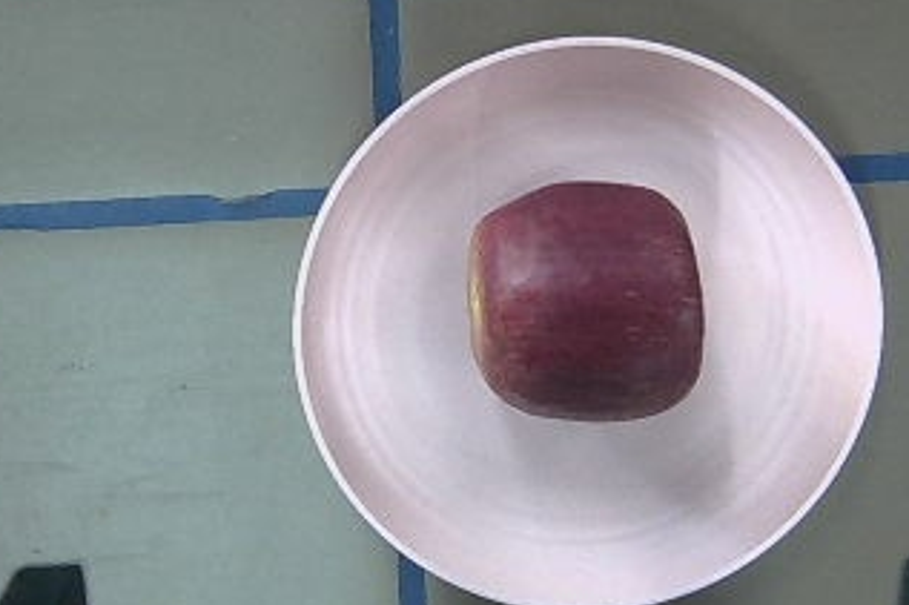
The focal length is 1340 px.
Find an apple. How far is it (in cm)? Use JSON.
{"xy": [583, 285], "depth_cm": 39.2}
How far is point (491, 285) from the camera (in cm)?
40.4
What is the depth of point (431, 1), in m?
0.459
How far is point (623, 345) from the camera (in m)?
0.393
